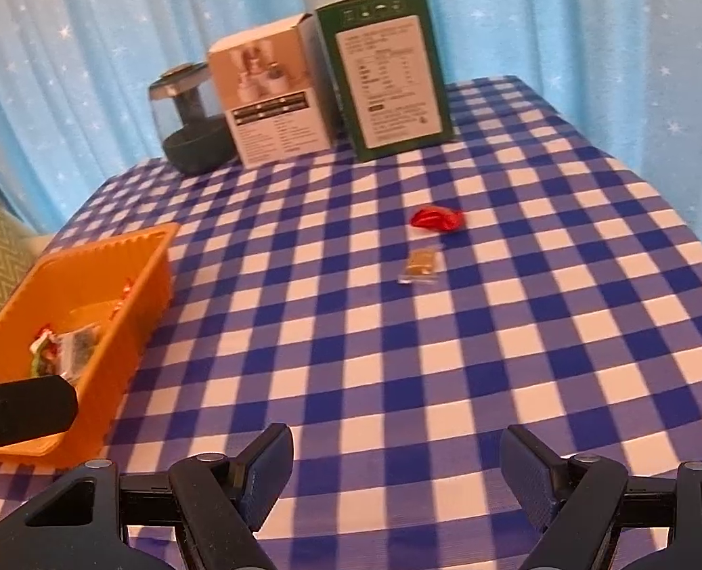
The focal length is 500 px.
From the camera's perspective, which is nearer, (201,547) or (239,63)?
(201,547)

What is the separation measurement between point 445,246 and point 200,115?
0.49 m

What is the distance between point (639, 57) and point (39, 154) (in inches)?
59.05

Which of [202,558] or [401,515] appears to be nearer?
[202,558]

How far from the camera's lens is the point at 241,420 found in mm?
345

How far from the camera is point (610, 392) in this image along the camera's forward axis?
0.28m

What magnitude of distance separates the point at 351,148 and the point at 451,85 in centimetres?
26.1

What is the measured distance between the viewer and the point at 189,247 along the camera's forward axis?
56.5 cm

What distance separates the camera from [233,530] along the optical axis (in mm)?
68

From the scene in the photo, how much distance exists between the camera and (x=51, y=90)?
1107 millimetres

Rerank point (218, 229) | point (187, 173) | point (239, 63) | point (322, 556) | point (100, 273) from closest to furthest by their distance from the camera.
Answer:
point (322, 556) < point (100, 273) < point (218, 229) < point (239, 63) < point (187, 173)

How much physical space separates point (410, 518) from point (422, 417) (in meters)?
0.07

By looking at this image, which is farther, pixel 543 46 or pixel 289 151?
pixel 543 46

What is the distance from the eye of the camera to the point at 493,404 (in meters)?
0.30

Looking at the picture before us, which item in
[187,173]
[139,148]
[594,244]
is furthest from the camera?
[139,148]

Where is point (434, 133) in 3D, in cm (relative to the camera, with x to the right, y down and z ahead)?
(9.9, -18.6, 59.3)

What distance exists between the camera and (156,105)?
71.3 cm

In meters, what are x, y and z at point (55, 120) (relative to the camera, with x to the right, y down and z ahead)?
(-0.817, -0.457, 1.170)

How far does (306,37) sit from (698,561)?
0.69 meters

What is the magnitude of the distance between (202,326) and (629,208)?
40.6 cm

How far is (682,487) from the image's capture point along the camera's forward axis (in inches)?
2.69

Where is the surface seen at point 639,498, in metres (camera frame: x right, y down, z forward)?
(0.051, 0.038, 0.073)

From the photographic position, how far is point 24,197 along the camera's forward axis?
1.36 m
